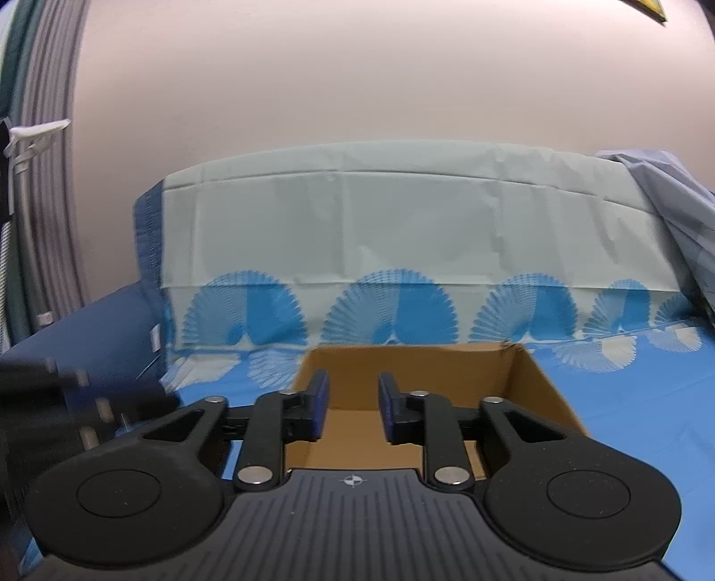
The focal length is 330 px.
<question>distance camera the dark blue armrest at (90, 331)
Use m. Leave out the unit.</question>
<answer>0.446</answer>
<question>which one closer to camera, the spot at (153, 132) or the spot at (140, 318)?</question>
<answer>spot at (140, 318)</answer>
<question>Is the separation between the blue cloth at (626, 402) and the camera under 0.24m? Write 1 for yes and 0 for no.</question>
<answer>0</answer>
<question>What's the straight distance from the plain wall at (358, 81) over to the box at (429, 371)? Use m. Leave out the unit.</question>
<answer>0.707</answer>
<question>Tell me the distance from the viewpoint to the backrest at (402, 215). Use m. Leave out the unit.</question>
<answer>0.635</answer>
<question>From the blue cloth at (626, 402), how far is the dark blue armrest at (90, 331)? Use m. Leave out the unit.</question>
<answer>0.939</answer>
